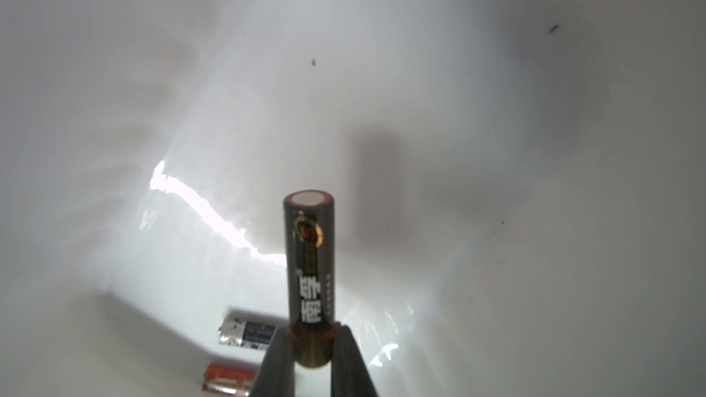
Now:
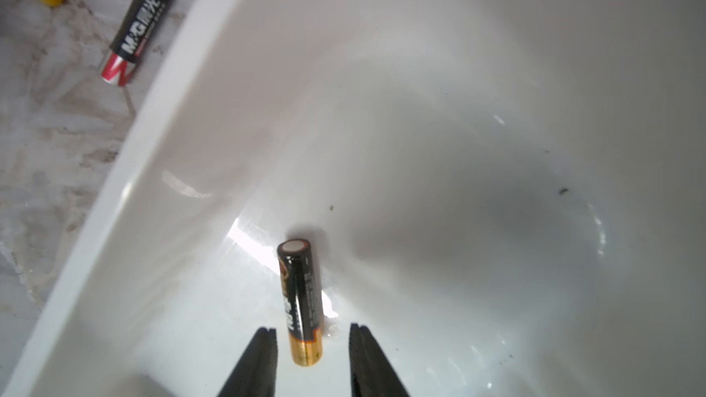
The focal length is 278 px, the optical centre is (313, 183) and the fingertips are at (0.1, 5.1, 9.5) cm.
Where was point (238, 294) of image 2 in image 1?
[213, 182]
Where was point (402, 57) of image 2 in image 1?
out of view
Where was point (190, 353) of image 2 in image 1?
[159, 257]
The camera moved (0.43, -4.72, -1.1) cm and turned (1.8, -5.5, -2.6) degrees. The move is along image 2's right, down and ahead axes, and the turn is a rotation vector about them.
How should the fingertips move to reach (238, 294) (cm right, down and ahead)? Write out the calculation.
Match in image 1: (213, 182)
Lens distortion: small
Without the rotation = (213, 182) rotated by (-1.8, 5.5, 2.6) degrees = (242, 187)
Disparity in y = 187 - 294 = -107 px
Pixels from centre = 187 - 183 = 4 px
Depth = (focal length * move down - pixels from centre * move ahead) / disparity = (278 * (-4.72) - 4 * (-1.1)) / (-107) = (-1312.16 - (-4.4)) / (-107) = -1307.76 / (-107) = 12.2 cm
Right of the camera ~ -3.3 cm
Down from the camera ~ 4.6 cm
From the fingertips = (right, down, depth) - fingertips = (-3.3, 4.6, 12.2) - (0.1, 5.1, 9.5) = (-3.4, -0.5, 2.7) cm
Between the fingers? no
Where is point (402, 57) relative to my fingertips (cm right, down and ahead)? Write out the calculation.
Match in image 1: out of view, so can't triangulate
Depth ~ 9.7 cm
Right of the camera ~ 3.1 cm
Down from the camera ~ -4.1 cm
From the fingertips = (right, down, depth) - fingertips = (3.1, -4.1, 9.7) - (0.1, 5.1, 9.5) = (3.0, -9.2, 0.2) cm
Between the fingers? no
